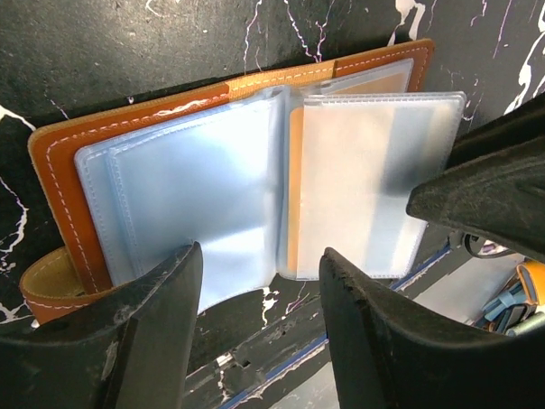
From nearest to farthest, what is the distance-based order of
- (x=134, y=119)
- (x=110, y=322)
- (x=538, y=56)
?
1. (x=110, y=322)
2. (x=134, y=119)
3. (x=538, y=56)

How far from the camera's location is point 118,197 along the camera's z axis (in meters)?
0.114

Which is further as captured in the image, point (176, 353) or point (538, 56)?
point (538, 56)

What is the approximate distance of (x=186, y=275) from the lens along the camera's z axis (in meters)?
0.121

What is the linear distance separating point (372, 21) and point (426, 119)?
1.74 inches

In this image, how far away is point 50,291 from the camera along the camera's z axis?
116 mm

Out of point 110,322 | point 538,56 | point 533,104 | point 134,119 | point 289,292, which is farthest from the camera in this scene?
point 538,56

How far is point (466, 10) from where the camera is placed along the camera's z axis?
180 millimetres

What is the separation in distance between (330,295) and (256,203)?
0.162 ft

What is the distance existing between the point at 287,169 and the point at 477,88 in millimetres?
153

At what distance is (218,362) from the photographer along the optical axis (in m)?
0.229

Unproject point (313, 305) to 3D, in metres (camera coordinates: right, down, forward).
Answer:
(0.027, 0.068, 0.263)

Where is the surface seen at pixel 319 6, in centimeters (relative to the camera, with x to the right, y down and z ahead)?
(1.6, -6.5, 12.8)

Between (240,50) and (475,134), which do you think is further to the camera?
(475,134)

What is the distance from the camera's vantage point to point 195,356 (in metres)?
0.206

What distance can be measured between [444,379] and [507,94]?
26.8 centimetres

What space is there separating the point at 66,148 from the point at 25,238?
0.034 metres

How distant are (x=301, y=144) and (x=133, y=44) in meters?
0.064

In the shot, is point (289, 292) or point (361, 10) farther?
point (289, 292)

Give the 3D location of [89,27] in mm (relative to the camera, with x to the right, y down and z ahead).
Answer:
(-43, -42, 91)

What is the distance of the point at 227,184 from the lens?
138 millimetres

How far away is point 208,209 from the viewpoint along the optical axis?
13.9cm

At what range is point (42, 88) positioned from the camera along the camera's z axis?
3.61 inches
